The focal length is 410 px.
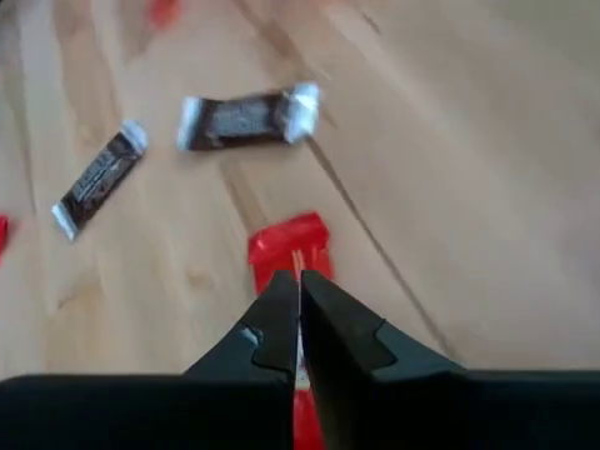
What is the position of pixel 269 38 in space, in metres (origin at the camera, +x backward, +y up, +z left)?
(-0.222, 0.102, 0.017)

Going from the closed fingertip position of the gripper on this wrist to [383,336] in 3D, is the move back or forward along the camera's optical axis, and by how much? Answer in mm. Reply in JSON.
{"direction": "back", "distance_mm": 39}

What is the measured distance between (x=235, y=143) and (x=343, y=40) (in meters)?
0.072

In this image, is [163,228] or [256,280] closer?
[256,280]

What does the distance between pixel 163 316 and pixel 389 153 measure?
0.409 feet

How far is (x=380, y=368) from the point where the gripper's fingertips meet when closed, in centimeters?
5.1

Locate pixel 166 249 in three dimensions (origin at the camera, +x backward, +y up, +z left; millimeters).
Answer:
(-200, -12, 67)

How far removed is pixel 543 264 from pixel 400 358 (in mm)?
91

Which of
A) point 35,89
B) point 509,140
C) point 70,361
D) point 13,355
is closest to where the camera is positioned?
point 509,140

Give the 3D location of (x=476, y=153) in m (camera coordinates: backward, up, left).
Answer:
(-0.153, 0.026, -0.064)

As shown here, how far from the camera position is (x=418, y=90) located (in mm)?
172

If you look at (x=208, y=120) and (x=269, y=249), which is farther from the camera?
(x=208, y=120)

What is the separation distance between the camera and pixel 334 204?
170mm

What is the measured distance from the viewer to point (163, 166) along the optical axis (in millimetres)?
222

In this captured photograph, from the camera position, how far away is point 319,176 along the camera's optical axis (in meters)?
0.177

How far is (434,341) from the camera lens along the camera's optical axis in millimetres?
137

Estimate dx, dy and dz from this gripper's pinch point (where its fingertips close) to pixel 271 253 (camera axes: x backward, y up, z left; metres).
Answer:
(-0.053, 0.007, 0.013)

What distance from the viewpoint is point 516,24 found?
16.4 centimetres

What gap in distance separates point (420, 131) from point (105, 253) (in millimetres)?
172

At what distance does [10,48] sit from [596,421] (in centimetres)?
50.6

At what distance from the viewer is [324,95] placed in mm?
192

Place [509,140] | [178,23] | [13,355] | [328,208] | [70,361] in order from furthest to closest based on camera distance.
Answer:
[178,23] > [13,355] > [70,361] > [328,208] > [509,140]

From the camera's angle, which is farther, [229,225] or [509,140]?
[229,225]

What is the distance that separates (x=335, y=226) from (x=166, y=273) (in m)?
0.087

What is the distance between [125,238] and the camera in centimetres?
21.5

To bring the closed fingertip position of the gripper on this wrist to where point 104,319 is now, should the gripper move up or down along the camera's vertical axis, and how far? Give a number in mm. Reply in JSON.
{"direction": "down", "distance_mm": 31}

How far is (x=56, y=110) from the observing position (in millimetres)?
298
